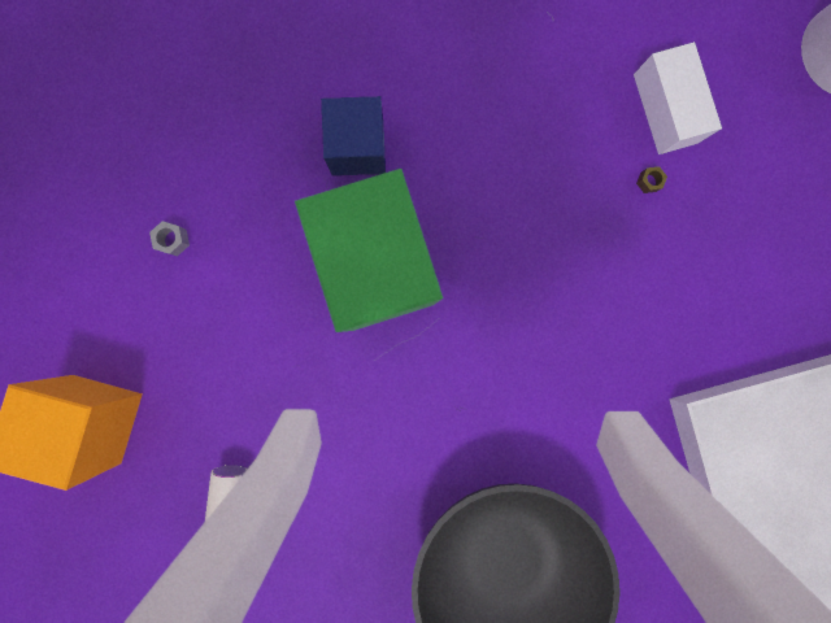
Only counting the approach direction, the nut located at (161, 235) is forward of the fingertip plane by 132 mm.
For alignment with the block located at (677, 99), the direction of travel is right.
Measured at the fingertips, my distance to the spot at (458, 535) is 141 mm.
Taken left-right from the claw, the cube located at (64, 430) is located 177 mm to the left.
